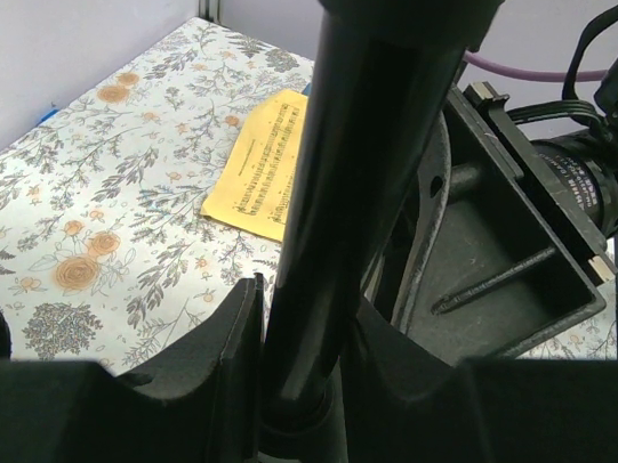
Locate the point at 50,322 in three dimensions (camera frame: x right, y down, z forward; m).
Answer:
(-0.228, 0.080, 0.433)

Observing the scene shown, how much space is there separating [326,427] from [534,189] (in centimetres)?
11.9

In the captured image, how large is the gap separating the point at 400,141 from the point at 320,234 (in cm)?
2.1

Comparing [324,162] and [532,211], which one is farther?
[532,211]

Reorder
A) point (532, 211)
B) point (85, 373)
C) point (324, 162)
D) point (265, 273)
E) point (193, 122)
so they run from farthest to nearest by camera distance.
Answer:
point (193, 122), point (265, 273), point (532, 211), point (324, 162), point (85, 373)

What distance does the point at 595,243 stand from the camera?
0.568 feet

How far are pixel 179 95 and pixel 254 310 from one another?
2.031 feet

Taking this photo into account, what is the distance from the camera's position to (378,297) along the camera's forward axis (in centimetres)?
18.5

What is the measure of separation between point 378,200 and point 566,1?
0.747 metres

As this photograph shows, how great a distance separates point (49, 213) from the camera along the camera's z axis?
508 millimetres

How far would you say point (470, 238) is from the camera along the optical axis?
18.1 centimetres

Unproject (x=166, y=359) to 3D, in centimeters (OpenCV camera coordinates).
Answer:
(-2.5, 2.2, 8.5)

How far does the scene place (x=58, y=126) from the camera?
0.594 m

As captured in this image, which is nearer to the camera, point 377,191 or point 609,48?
point 377,191

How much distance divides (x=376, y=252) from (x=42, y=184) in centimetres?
54.2

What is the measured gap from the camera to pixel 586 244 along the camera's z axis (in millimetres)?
171

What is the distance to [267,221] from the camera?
0.546m

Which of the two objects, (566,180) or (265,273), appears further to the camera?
(265,273)

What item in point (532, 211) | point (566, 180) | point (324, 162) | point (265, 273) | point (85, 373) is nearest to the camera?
point (85, 373)

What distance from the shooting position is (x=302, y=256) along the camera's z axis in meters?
0.086

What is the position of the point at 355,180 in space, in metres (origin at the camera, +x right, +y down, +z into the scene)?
(0.007, -0.007, 0.072)

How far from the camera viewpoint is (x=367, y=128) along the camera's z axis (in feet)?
0.215

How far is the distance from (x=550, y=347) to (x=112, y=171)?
0.511 m
